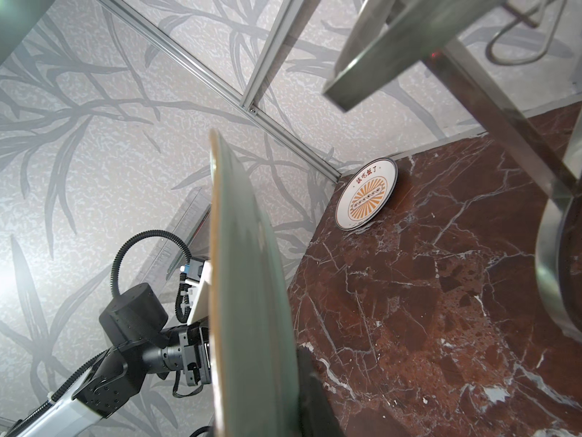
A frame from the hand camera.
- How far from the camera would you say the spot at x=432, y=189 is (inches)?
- It's 19.3 in away.
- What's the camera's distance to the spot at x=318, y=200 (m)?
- It's about 0.910 m away.
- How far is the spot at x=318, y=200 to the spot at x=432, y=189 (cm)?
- Roughly 45.3 cm.
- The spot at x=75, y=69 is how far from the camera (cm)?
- That's 62.5 cm.
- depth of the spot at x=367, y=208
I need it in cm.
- Depth: 62.4 cm.
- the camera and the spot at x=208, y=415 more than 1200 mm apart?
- nope
